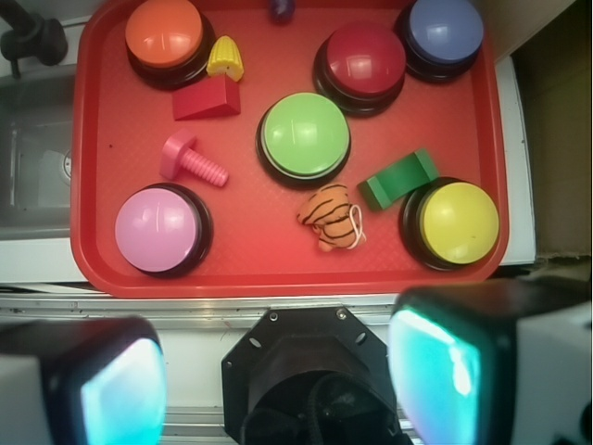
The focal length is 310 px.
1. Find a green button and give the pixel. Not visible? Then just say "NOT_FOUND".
[304, 136]
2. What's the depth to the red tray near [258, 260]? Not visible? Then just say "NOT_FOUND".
28 cm.
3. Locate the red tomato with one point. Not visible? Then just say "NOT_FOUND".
NOT_FOUND
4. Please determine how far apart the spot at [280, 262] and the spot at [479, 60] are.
29 cm.
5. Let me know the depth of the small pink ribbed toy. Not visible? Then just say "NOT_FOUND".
26 cm.
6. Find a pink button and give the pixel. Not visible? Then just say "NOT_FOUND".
[159, 230]
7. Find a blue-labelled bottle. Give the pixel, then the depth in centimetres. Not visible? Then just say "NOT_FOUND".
NOT_FOUND
